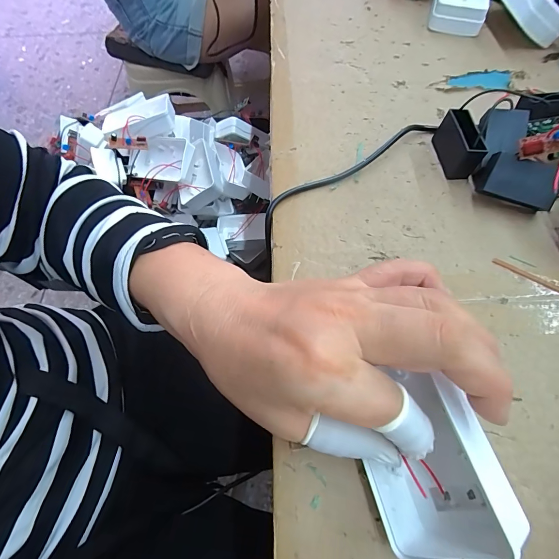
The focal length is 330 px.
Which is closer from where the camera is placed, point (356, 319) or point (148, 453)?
point (356, 319)

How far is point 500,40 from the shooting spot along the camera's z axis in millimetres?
363

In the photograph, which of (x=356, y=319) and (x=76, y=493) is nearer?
(x=356, y=319)

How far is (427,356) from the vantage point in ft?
0.39

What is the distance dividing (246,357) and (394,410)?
0.06 m

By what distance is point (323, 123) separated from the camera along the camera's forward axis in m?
0.30

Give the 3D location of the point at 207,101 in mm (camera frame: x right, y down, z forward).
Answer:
(-219, -537, 995)

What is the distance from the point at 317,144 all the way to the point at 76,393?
0.30 metres

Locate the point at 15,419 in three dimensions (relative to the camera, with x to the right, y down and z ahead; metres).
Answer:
(-0.196, 0.104, 0.244)

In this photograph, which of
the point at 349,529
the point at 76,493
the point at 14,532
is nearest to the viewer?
the point at 349,529

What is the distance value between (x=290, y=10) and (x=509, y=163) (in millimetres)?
332

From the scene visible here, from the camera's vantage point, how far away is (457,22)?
357mm

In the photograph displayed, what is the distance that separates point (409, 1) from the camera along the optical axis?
1.334 feet

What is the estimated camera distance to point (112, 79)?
1756 mm

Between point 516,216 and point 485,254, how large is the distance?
0.05 metres

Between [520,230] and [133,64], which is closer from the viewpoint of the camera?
[520,230]

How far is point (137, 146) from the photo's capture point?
423 millimetres

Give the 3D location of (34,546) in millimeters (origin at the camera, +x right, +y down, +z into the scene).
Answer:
(-178, 193, 238)

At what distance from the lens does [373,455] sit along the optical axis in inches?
5.81

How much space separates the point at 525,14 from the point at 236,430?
531 mm

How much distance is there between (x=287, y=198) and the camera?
0.26 meters

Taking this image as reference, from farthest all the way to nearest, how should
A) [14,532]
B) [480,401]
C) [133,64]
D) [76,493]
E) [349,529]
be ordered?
1. [133,64]
2. [76,493]
3. [14,532]
4. [349,529]
5. [480,401]

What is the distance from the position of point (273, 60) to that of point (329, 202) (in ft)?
0.67
